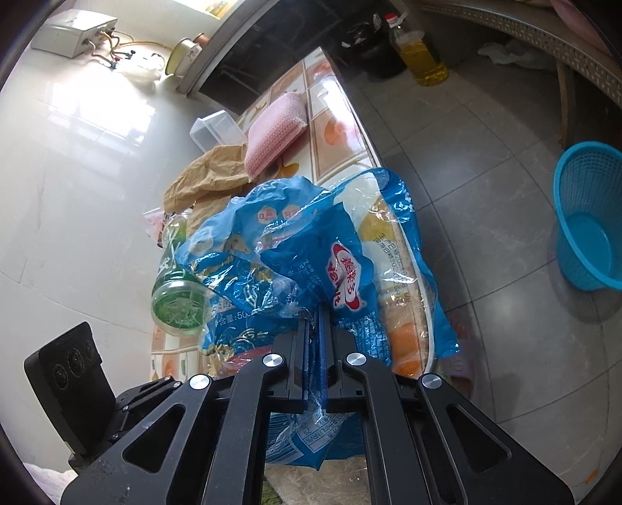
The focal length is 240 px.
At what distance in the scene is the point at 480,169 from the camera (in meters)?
0.53

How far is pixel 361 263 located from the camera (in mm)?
110

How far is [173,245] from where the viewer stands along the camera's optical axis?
9.25 inches

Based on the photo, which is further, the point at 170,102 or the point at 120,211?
the point at 170,102

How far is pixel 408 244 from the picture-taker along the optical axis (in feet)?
0.37

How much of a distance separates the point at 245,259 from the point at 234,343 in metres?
0.05

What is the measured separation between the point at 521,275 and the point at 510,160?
323mm

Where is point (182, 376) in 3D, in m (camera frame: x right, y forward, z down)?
(-0.199, 0.279, 0.179)

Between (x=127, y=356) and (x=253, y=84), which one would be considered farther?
(x=253, y=84)

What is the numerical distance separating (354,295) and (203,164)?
269 mm

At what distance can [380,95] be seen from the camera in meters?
0.93

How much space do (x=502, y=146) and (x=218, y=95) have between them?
1.33 metres

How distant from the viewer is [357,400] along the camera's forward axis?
63mm

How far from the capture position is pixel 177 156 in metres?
0.74

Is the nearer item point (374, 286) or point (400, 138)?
point (374, 286)

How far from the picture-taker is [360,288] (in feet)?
0.34

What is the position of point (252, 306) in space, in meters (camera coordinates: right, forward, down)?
(-0.032, 0.112, 0.025)

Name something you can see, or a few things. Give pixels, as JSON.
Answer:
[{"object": "blue basket", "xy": [587, 218]}, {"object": "oil bottle", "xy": [420, 54]}]
